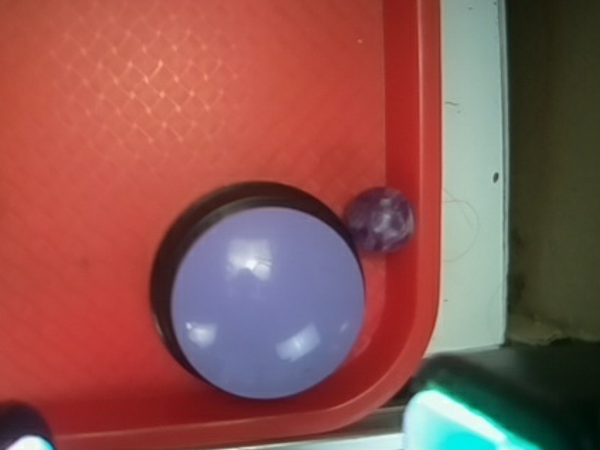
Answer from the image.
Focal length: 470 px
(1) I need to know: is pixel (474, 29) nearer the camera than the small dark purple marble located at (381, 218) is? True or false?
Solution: false
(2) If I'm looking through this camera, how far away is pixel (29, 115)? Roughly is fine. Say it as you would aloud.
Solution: seventeen centimetres
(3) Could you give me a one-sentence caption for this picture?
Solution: A round, shiny object and a small marbled ball sit together in the corner of a red tray.
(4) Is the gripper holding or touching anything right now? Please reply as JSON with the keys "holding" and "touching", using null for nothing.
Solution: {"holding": null, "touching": null}
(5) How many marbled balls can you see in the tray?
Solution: Just one
